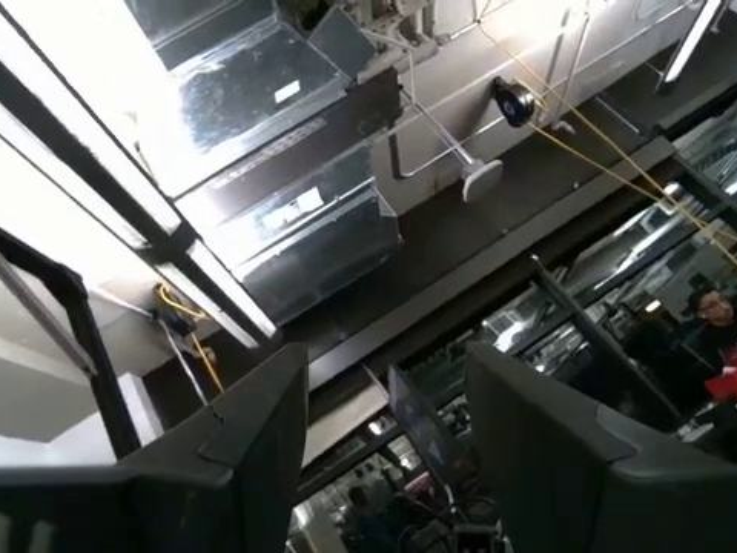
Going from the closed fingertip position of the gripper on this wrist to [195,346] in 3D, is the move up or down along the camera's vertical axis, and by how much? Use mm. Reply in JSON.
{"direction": "down", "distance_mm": 543}

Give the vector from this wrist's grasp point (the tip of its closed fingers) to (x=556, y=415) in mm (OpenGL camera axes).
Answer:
(22, -2, 36)

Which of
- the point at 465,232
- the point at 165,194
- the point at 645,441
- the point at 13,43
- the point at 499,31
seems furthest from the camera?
the point at 465,232

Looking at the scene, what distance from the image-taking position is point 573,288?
425.5 cm

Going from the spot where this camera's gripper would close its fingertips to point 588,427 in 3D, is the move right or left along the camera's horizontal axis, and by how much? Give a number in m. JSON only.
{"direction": "right", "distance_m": 0.025}

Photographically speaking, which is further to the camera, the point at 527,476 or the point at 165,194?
the point at 165,194

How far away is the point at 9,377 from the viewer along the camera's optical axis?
10.593ft

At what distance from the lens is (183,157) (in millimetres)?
2237

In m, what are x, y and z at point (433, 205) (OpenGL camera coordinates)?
(0.585, 0.647, -4.541)

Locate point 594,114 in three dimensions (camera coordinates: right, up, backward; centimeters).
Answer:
(204.7, 147.0, -458.0)

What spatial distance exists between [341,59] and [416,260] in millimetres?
2340

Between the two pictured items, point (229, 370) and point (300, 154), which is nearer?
point (300, 154)

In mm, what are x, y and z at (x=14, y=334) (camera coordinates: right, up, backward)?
(-2294, -373, -3091)

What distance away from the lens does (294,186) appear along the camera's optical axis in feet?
9.297

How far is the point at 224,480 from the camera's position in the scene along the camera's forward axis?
5.5cm

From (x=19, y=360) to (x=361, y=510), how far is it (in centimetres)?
270.2

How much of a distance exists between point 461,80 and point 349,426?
107.60 inches

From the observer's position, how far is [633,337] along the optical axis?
391.5cm

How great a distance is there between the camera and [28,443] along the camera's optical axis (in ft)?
11.943

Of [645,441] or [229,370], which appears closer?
[645,441]

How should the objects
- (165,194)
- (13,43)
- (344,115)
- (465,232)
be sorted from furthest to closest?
(465,232), (344,115), (165,194), (13,43)

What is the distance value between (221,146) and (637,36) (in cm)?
375.1

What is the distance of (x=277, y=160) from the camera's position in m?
2.582

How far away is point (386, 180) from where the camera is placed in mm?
3992

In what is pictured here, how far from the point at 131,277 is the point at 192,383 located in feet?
3.957

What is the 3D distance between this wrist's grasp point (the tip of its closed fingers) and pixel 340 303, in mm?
4188

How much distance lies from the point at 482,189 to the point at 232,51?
5.191 feet
